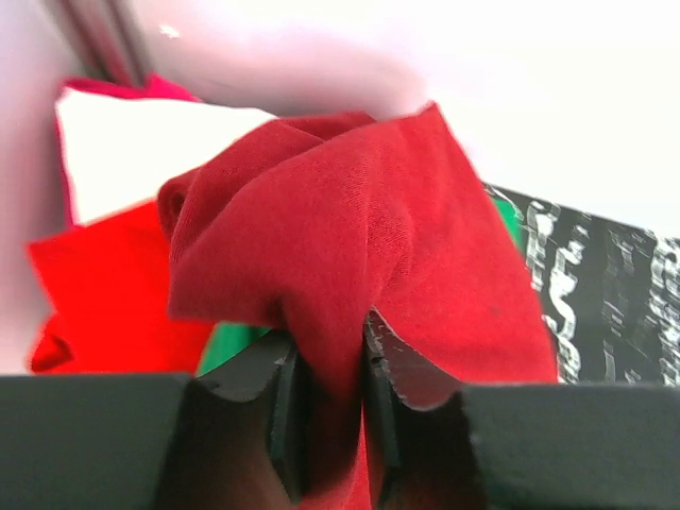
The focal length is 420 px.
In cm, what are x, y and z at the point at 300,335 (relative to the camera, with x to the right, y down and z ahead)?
(-1.0, 1.9, 10.3)

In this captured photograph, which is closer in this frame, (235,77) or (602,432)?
(602,432)

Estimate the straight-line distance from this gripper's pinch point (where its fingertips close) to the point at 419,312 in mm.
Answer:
53

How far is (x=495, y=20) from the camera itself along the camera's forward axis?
195mm

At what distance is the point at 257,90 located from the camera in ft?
0.974

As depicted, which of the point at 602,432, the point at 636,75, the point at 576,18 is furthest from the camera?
the point at 636,75

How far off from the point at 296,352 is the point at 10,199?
0.217m

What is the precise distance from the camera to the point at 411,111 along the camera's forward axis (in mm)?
290

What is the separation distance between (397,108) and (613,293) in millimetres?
307

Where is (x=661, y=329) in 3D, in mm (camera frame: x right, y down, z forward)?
(335, 74, 429)

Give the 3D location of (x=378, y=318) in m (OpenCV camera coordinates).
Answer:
(0.011, 0.018, 0.123)

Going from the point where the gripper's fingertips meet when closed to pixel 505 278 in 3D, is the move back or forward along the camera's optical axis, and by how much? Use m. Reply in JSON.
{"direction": "forward", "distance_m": 0.070}

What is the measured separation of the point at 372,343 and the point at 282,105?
0.832ft

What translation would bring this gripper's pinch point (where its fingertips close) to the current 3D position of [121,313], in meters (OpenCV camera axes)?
(-0.112, 0.009, 0.063)

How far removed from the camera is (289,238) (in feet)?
0.338

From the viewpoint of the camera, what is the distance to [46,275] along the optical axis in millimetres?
194

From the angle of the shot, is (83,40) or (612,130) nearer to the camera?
(83,40)

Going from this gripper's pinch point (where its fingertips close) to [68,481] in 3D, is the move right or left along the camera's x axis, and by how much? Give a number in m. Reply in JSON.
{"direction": "left", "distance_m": 0.017}

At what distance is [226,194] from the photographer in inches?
4.53

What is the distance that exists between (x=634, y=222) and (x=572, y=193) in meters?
0.105

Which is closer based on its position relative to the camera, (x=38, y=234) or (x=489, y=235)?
(x=489, y=235)

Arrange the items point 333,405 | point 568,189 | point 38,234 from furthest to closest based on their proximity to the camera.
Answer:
1. point 568,189
2. point 38,234
3. point 333,405

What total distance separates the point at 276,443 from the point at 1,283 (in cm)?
24.8

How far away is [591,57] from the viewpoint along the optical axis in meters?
0.208

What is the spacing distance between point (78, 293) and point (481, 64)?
0.243 metres

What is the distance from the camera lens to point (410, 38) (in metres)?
0.219

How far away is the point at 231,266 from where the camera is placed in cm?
10.3
